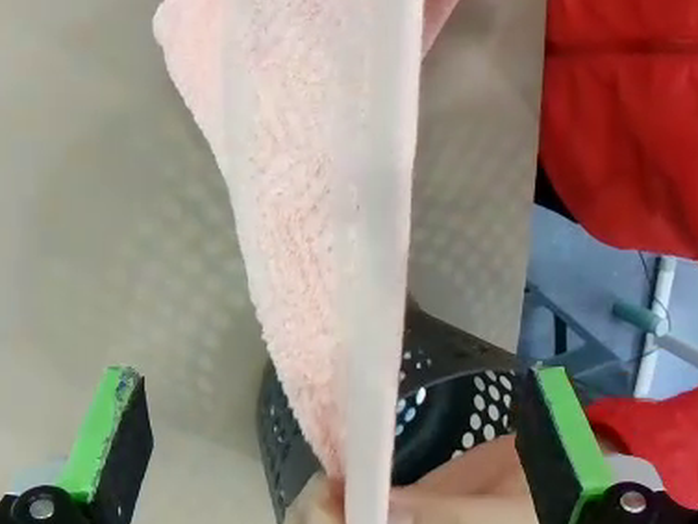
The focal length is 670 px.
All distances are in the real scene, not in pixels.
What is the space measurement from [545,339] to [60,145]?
4.890 feet

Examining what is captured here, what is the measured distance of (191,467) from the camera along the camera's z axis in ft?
1.87

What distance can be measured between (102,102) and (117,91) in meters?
0.01

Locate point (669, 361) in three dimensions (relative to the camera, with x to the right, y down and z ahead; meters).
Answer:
(1.066, 0.345, 2.045)

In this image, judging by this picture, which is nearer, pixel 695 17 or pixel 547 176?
pixel 695 17

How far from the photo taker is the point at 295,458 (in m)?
0.42

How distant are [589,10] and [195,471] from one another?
1.737 ft

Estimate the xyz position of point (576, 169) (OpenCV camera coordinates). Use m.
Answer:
(0.214, -0.084, 0.599)

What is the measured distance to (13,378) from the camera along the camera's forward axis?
491mm

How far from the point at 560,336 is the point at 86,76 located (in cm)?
144.1

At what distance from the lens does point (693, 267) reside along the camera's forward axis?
204.6 cm

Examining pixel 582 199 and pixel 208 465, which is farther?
pixel 582 199

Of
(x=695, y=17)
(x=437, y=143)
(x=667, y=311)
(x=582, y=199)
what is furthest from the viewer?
(x=667, y=311)

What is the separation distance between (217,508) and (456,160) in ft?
1.26

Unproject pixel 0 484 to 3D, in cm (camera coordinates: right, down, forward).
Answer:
(-30.1, 20.1, 51.2)

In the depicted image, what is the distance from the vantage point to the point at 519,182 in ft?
1.98

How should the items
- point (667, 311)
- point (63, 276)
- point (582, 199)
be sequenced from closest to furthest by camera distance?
point (63, 276) < point (582, 199) < point (667, 311)

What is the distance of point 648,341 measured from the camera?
1.98 metres

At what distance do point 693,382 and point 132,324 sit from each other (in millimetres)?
2158

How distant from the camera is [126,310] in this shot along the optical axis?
509 millimetres

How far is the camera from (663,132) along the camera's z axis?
464mm

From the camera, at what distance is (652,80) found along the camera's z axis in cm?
46.2
